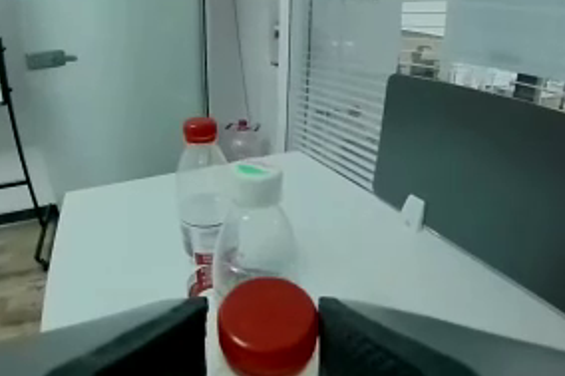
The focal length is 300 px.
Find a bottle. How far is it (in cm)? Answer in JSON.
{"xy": [257, 241], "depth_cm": 18.1}
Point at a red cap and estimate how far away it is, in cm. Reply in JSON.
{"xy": [265, 315], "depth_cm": 10.0}
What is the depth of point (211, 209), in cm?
29.3
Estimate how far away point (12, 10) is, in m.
1.13
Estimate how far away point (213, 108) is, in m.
1.80
